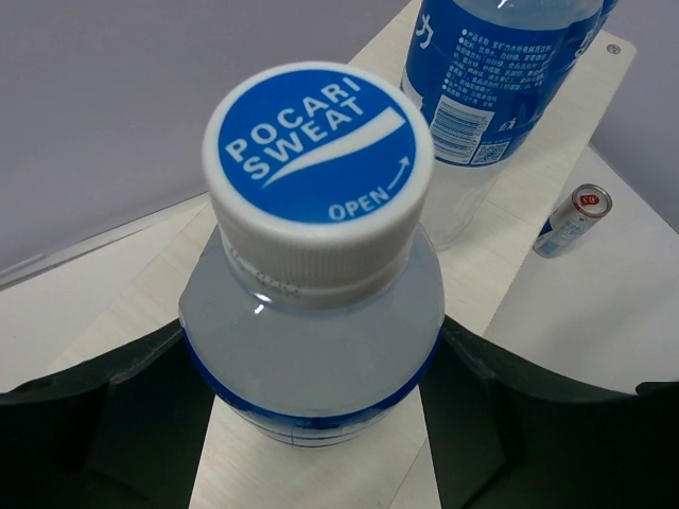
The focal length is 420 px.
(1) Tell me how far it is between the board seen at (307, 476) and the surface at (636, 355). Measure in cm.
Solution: 60.3
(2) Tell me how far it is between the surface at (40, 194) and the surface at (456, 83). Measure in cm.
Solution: 55.3
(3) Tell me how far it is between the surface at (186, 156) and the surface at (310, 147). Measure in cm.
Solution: 57.8
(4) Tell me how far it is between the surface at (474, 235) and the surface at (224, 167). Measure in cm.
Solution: 24.8
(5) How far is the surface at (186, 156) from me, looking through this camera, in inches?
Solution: 23.2
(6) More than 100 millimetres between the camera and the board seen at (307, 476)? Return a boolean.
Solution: true
